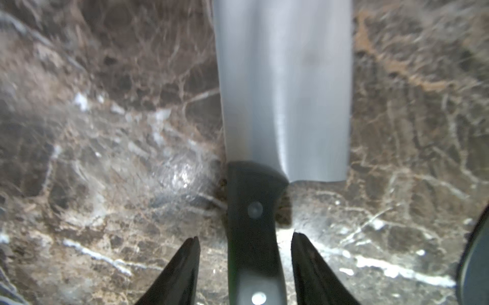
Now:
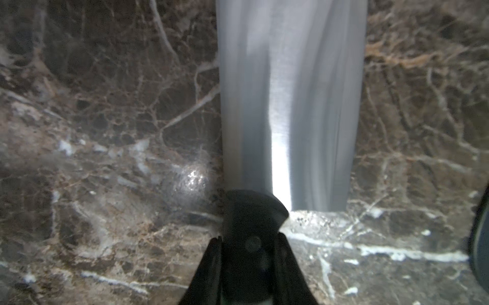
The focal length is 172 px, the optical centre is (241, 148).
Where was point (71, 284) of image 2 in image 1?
[49, 252]
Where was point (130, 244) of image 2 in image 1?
[125, 217]
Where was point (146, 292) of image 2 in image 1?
[130, 273]
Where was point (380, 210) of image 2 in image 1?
[382, 223]
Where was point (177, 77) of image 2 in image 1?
[212, 53]
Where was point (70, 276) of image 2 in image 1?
[50, 242]
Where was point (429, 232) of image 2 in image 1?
[423, 253]
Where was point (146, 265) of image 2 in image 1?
[137, 243]
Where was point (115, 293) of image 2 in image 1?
[95, 270]
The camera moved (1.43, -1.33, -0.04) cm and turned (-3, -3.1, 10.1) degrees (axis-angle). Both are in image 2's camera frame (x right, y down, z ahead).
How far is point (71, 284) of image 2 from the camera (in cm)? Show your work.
Match in image 1: (49, 252)
Lens distortion: small, but non-square pixels can throw off triangulation
Depth by eye ≈ 12.2 cm
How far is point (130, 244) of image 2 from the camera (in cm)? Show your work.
Match in image 1: (125, 217)
Lens distortion: small, but non-square pixels can throw off triangulation
Depth by eye ≈ 11.2 cm
